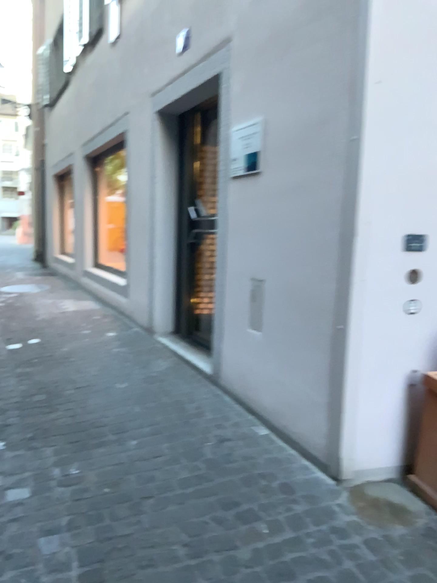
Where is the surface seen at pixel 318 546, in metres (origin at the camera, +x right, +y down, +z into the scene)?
(0.38, 0.98, 1.83)

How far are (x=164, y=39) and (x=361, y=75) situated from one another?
2.78 meters

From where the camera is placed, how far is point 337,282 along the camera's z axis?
2258mm

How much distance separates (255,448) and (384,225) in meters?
1.29

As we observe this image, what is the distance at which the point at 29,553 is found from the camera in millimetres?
1775

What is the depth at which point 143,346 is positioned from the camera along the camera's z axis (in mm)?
4359

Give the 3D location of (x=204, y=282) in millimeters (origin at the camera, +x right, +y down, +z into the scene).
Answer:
(-113, -24, 4352)

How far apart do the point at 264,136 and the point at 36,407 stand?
2.12 metres

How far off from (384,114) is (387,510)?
65.9 inches

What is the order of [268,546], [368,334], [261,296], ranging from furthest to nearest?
1. [261,296]
2. [368,334]
3. [268,546]

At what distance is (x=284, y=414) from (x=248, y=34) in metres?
2.22

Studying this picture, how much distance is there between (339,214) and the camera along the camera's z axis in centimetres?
223

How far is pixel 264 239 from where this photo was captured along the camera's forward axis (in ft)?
9.23

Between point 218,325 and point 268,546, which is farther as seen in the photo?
point 218,325

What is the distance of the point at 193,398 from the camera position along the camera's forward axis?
318cm

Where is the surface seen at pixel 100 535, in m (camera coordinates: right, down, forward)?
(-0.45, 0.96, 1.87)

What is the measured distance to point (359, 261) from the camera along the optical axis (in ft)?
6.93

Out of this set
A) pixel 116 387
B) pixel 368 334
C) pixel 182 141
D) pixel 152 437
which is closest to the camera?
pixel 368 334

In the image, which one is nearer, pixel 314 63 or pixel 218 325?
pixel 314 63

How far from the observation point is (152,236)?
4637 mm

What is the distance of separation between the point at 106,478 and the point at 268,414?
98 centimetres

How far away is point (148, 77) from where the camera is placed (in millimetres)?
4605

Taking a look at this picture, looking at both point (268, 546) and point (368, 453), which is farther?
point (368, 453)
